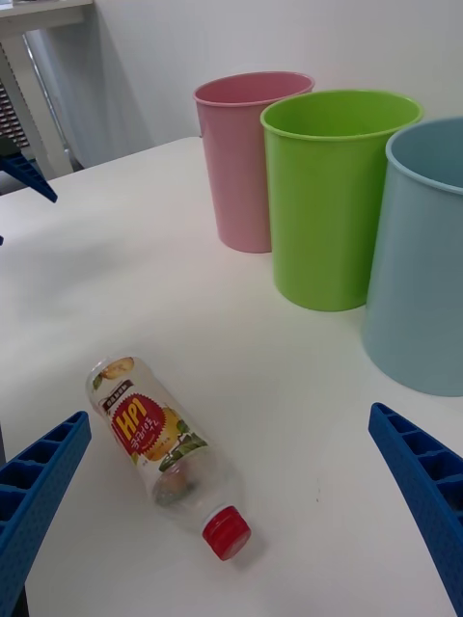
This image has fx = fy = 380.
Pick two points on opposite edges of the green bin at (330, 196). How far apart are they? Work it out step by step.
Physical size: about 27.2 cm
Edges: (339, 90), (357, 307)
Size in the image = sqrt((357 - 339)^2 + (307 - 90)^2) = 218 px
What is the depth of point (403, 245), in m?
0.317
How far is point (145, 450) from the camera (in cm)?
31.5
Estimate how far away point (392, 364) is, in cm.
39.8
